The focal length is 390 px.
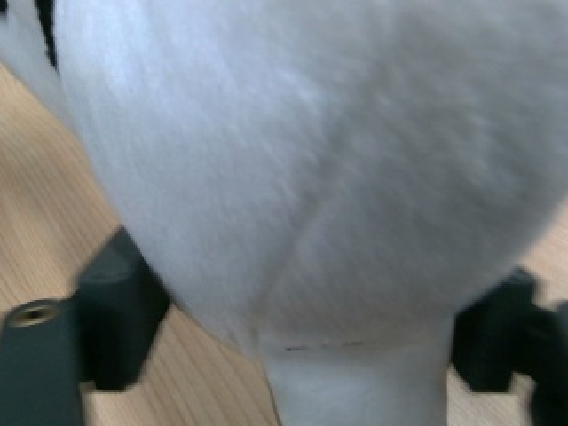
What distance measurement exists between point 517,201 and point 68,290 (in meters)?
0.23

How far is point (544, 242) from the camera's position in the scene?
21.3 cm

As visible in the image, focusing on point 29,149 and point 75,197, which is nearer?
point 75,197

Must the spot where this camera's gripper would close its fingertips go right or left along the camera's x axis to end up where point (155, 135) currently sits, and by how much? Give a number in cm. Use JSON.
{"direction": "left", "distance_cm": 2.0}

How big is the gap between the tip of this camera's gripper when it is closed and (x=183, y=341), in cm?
10.7

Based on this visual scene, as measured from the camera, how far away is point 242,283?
0.07m

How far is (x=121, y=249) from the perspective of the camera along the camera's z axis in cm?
7.6

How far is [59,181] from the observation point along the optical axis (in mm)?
270

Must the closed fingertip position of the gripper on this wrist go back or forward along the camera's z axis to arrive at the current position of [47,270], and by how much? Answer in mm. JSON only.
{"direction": "forward", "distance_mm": 108}

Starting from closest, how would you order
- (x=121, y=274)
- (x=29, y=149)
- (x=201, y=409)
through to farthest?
(x=121, y=274), (x=201, y=409), (x=29, y=149)

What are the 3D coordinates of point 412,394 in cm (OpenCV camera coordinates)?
(2.5, 3.5, 7.7)

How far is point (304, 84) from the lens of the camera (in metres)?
0.05

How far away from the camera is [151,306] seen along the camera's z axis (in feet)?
0.25

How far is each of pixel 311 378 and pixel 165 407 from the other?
0.411 ft

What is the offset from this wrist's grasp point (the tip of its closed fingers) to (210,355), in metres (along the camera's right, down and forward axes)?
(-0.036, 0.062, 0.070)

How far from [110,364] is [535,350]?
7.5 centimetres

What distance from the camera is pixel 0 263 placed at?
8.92 inches

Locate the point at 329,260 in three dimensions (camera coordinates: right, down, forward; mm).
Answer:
(7, 7, 58)

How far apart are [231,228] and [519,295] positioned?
2.07 inches

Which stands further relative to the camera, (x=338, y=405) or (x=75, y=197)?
(x=75, y=197)

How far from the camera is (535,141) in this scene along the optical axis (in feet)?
0.15

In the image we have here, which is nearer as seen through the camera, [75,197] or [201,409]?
[201,409]

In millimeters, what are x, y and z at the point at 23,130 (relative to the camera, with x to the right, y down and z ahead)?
(-225, -72, 316)

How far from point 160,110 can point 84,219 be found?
0.22 m

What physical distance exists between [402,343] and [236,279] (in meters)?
0.03

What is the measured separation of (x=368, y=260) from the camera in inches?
2.23

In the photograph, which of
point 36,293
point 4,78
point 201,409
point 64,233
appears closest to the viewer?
point 201,409
